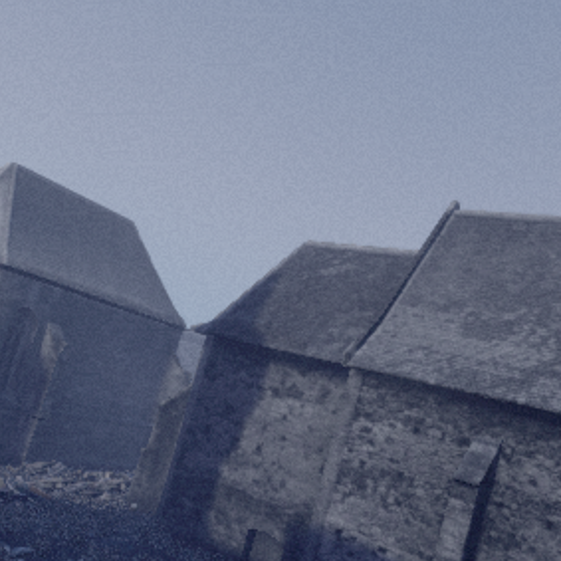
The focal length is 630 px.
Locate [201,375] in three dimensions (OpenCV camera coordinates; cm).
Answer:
(-277, 350, 2288)

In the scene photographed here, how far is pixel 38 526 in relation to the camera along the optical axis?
19.3 meters

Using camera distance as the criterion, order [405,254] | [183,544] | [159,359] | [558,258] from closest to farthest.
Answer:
[558,258] → [183,544] → [405,254] → [159,359]

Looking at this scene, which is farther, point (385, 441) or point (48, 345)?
point (48, 345)

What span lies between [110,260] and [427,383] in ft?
63.3

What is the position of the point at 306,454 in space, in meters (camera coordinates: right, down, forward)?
(0.83, 5.37, 18.97)

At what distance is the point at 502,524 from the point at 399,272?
968 centimetres

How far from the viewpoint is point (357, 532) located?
54.2ft

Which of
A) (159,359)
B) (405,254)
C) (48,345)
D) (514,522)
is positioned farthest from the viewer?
(159,359)

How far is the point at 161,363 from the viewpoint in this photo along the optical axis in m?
32.3

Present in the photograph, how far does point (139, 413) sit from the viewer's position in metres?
31.6

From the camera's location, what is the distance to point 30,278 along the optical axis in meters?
26.5

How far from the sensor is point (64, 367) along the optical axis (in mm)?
26726

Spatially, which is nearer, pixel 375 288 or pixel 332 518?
pixel 332 518

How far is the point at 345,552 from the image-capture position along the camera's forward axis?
16.6 meters

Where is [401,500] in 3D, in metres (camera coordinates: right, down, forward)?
(3.20, 5.83, 16.10)

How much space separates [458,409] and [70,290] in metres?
18.2

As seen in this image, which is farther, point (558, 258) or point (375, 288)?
point (375, 288)

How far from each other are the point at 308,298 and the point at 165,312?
12.4 meters

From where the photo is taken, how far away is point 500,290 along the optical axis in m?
18.3

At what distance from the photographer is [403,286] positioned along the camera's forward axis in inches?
782

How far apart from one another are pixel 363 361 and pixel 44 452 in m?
16.6

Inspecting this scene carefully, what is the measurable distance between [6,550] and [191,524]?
6.11 m
